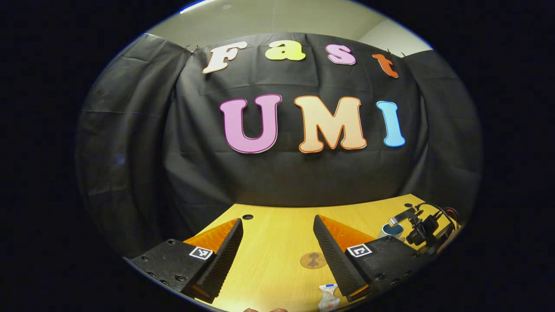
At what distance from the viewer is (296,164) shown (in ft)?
2.07

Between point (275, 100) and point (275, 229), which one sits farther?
point (275, 100)

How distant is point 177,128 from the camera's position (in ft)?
2.07

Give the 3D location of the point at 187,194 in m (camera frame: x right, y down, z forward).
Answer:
(-0.526, 0.242, 0.664)

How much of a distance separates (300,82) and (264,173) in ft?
1.79

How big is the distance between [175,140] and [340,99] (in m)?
0.93

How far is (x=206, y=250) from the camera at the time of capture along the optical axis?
2.46 inches

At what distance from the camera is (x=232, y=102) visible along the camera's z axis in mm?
606

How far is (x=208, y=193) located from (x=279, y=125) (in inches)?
21.76

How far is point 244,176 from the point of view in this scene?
2.144 feet

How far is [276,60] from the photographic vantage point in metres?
0.59

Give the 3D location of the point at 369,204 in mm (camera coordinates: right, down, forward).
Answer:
(469, 270, 563)

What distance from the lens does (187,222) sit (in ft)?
2.25

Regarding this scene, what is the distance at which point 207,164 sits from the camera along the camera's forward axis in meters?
0.66

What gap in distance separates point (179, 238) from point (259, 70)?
127.8cm

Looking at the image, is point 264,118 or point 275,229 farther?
point 264,118

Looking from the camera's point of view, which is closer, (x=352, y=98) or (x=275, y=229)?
(x=275, y=229)

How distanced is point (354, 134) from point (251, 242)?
0.68 metres

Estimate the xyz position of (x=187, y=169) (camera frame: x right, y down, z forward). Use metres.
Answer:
(-0.497, 0.071, 0.650)

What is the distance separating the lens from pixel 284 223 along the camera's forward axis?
0.50 meters

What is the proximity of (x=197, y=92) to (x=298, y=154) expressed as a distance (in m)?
0.70
